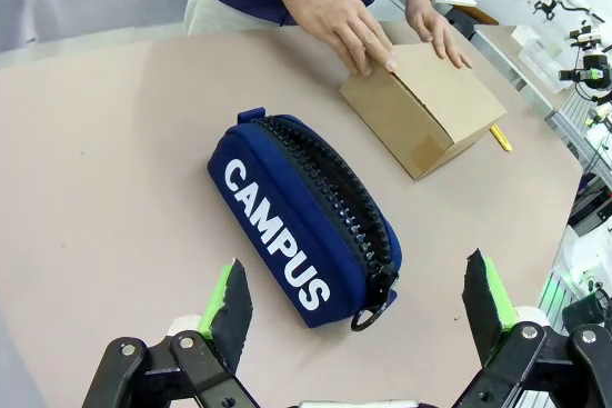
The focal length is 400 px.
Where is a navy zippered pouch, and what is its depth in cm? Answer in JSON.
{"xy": [309, 216], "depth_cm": 32.2}
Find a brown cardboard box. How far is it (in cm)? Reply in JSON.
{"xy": [427, 110], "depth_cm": 51.8}
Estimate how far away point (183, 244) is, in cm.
34.1
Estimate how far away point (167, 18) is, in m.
1.842
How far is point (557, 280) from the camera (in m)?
0.824
